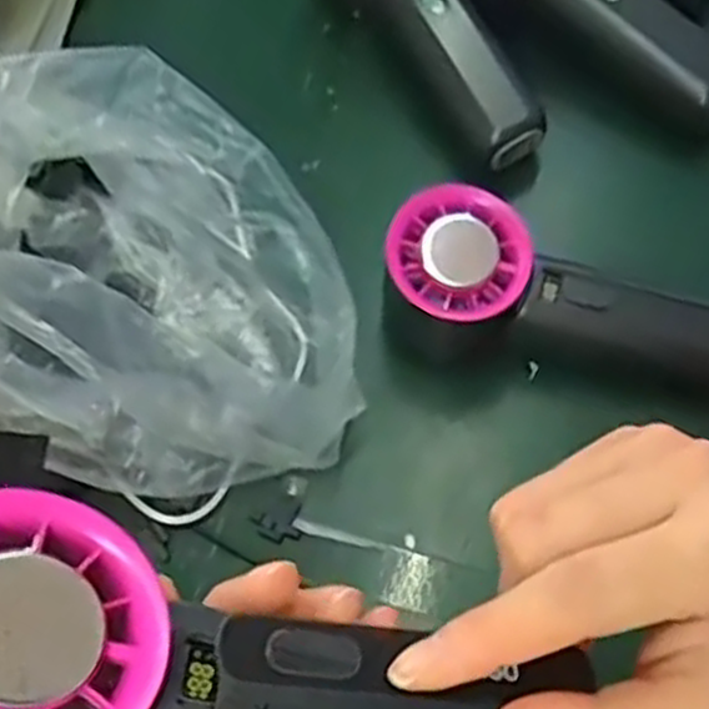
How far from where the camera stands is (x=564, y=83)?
1.566ft

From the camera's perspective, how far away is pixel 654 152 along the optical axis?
0.47 meters

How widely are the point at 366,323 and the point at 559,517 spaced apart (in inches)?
9.07

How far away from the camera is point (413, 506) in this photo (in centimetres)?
40.4

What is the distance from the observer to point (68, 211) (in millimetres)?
452

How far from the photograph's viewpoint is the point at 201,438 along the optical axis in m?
0.36

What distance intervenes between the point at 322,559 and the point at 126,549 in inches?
7.86

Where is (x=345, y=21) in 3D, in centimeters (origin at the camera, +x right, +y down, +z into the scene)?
(-0.2, -15.5, 49.9)

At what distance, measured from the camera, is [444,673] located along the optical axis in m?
0.20

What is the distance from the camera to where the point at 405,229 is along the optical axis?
0.39 metres

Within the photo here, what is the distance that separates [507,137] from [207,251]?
14.0 cm

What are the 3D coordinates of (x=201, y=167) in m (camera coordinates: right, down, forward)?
(-0.059, -0.070, 0.407)

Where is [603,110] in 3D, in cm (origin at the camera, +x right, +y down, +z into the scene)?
(12.0, -11.2, 47.1)

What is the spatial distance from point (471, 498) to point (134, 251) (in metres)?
0.18

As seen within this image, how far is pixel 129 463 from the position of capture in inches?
14.71

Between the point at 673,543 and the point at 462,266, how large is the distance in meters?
0.20

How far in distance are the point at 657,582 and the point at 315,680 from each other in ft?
0.25

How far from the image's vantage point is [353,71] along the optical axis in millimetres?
491
